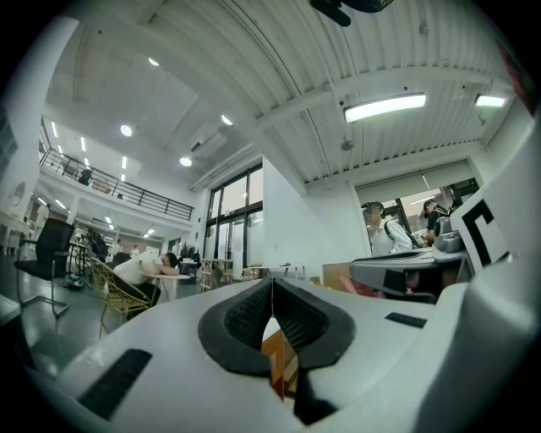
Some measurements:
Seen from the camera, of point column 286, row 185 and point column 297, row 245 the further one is point column 286, row 185.
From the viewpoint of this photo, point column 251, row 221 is 4.10 meters away.
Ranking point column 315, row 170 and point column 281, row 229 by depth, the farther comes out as point column 281, row 229.
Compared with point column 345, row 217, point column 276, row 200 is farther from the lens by 1.03 meters.
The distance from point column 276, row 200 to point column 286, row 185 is 0.47 meters.
